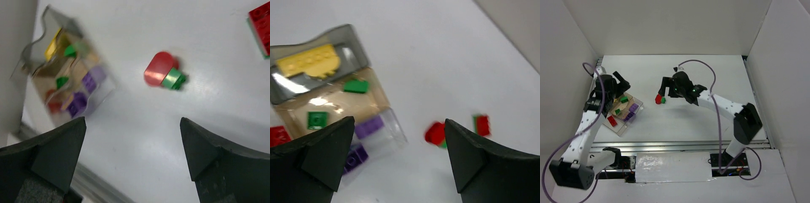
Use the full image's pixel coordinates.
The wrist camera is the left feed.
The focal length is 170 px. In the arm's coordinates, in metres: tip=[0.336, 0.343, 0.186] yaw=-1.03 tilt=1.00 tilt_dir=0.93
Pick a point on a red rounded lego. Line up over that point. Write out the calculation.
Red rounded lego: pixel (158, 74)
Spot straight below the gripper: (184, 113)
Error right in the picture: about -0.031 m
Error up in the picture: about 0.064 m
Picture right, in the arm's axes = (cos(yaw), sin(yaw)) = (cos(-1.03), sin(-1.03)) = (0.515, -0.857)
Picture up, in the arm's axes = (-sin(yaw), cos(yaw)) = (0.857, 0.515)
Move = error right * picture right + error up * picture up = -0.031 * (0.515, -0.857) + 0.064 * (0.857, 0.515) = (0.039, 0.060) m
Goal = tip + move = (0.336, 0.343) + (0.039, 0.060) = (0.375, 0.403) m
Length of the move = sqrt(0.039^2 + 0.060^2) = 0.072 m
Lined up to begin with (within 0.02 m)? 0.072 >= 0.02, so no
